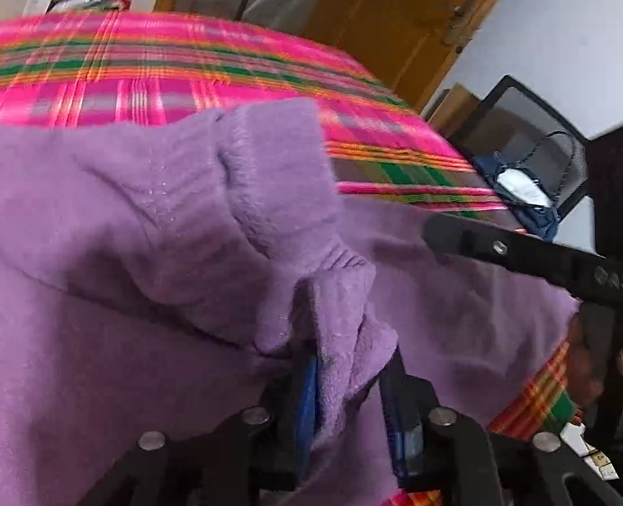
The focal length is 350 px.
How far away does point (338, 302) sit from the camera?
11.8 cm

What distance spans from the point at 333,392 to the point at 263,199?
7.6 centimetres

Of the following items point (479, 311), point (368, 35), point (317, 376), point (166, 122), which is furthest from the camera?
point (368, 35)

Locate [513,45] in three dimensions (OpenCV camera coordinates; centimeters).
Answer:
(67.7, -73.7, 88.0)

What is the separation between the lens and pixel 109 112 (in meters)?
0.231

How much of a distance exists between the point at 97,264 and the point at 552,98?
47.46 inches

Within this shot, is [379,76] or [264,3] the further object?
[264,3]

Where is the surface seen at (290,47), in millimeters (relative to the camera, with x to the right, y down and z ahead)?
(-47, -365, 533)

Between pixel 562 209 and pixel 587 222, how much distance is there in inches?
5.22

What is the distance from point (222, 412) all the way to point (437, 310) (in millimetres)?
148

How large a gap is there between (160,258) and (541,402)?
0.888 feet

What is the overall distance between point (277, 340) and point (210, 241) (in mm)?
49

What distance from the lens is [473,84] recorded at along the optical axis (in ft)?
3.421

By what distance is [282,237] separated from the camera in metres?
0.134

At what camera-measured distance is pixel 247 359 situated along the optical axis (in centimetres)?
14.4

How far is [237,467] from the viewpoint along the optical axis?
2.35 inches

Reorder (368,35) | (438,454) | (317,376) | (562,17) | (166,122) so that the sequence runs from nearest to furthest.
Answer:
(438,454) → (317,376) → (166,122) → (562,17) → (368,35)

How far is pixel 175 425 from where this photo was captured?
11.5 centimetres

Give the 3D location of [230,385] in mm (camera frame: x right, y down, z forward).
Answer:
(-35, 55, 134)

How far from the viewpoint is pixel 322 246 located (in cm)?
14.1

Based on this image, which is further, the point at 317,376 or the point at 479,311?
the point at 479,311

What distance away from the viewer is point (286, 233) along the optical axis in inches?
5.28

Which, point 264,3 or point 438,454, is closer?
point 438,454
